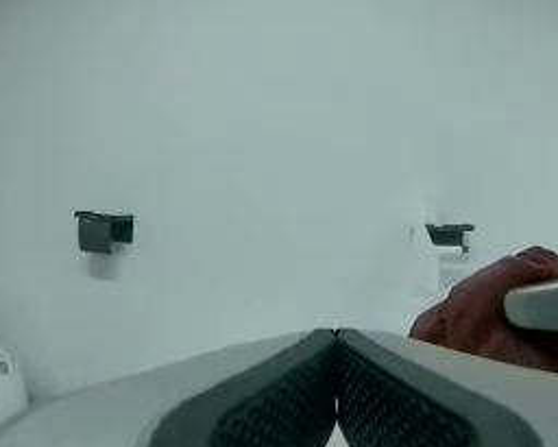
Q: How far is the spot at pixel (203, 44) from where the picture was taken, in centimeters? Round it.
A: ~109 centimeters.
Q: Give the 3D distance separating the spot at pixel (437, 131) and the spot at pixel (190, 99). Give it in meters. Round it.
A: ~0.87 meters.
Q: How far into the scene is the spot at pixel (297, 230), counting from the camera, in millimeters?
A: ~1072 millimeters.
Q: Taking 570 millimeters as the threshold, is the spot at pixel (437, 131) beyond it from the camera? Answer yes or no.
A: Yes.
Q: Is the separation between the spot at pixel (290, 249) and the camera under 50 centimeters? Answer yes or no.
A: No.
